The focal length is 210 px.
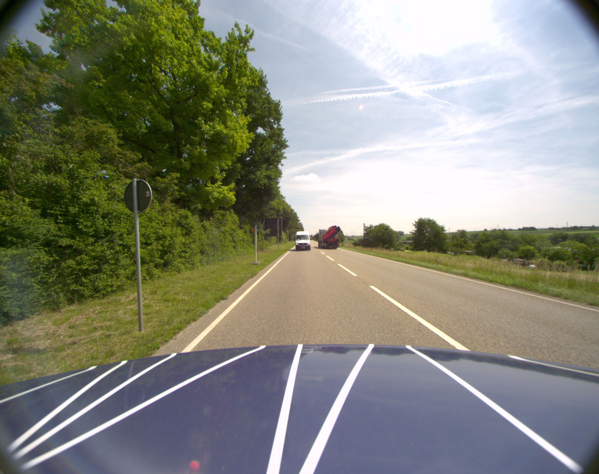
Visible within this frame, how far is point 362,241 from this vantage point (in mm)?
77812

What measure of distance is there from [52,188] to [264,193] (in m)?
21.4

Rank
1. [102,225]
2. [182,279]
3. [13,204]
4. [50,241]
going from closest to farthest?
1. [13,204]
2. [50,241]
3. [102,225]
4. [182,279]

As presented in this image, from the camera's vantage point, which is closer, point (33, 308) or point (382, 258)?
point (33, 308)

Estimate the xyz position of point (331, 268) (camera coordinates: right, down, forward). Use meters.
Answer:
(1.65, 1.58, 11.30)

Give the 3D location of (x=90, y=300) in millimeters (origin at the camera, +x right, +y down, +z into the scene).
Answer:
(-5085, 1472, 5089)

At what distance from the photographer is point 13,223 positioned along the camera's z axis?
148 inches

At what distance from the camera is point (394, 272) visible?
10.3 m

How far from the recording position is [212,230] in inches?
484

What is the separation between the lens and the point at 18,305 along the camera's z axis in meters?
3.83

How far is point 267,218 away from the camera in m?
34.3

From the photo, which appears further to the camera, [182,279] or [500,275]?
[500,275]

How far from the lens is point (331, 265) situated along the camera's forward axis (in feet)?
42.2

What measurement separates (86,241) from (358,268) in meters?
10.5

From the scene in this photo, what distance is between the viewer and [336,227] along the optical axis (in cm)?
2927

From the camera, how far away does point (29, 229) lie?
12.9ft

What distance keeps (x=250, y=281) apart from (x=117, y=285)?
160 inches

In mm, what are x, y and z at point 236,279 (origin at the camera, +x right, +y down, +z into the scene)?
(-2687, 1689, 8764)

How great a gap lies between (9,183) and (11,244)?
1.14 m

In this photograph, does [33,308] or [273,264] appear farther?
[273,264]

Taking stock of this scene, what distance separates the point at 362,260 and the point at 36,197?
1561 cm

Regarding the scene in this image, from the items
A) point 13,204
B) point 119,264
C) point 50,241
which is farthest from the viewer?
point 119,264

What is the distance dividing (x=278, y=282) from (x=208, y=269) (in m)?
4.30
